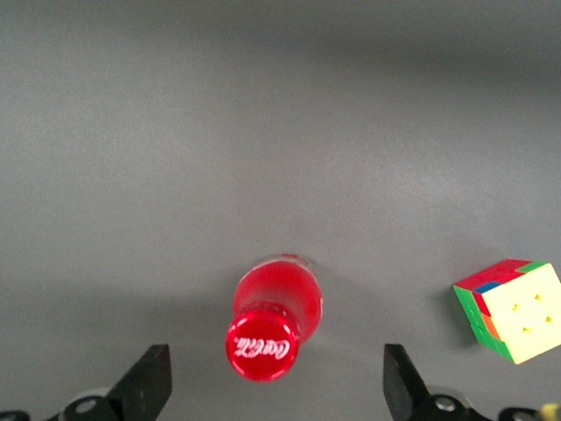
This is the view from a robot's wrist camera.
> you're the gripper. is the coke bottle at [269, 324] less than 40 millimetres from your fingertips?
Yep
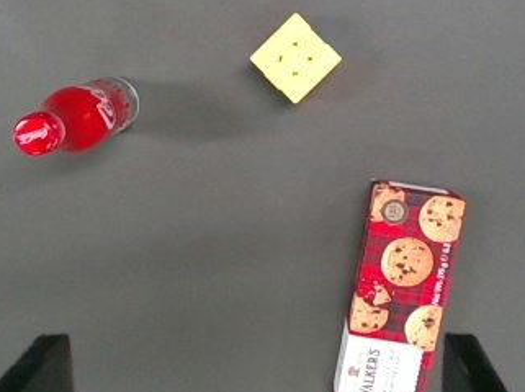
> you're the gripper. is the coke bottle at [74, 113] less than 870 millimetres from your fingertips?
Yep
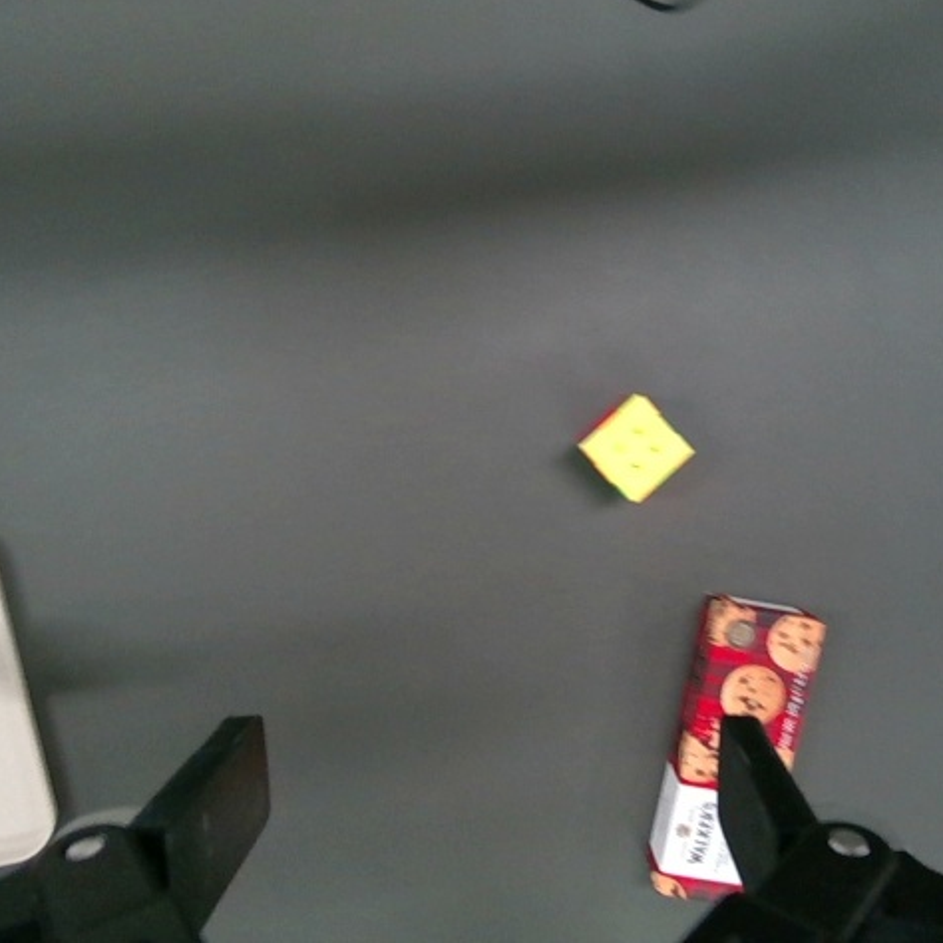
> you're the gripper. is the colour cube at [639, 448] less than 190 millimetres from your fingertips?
Nope
